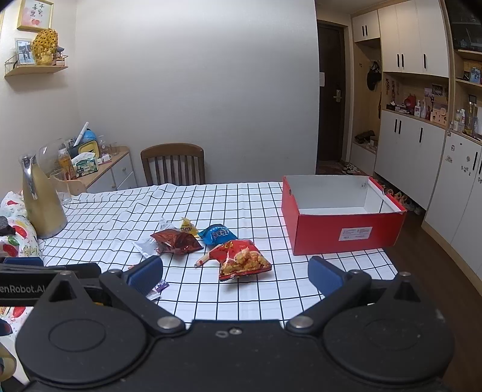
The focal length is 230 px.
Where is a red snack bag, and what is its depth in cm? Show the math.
Location: (171, 240)
Edge pixels: (176, 254), (177, 229)
Size in pixels = √((177 − 176)² + (254 − 229)²) = 25 px
Real size ≈ 5.4 cm
Depth = focal length × real size / size in pixels = 230 × 5.4 / 25 = 49.7 cm
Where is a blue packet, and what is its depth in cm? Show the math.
Location: (216, 234)
Edge pixels: (202, 239), (229, 230)
Size in pixels = √((229 − 202)² + (239 − 230)²) = 28 px
Real size ≈ 6.7 cm
Depth = focal length × real size / size in pixels = 230 × 6.7 / 28 = 55.0 cm
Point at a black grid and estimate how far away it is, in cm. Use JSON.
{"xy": [99, 230], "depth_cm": 58.5}
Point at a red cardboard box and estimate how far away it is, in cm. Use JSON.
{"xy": [367, 225], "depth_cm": 42.6}
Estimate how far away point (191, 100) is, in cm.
125.1
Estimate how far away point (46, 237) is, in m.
0.54
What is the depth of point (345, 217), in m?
0.42
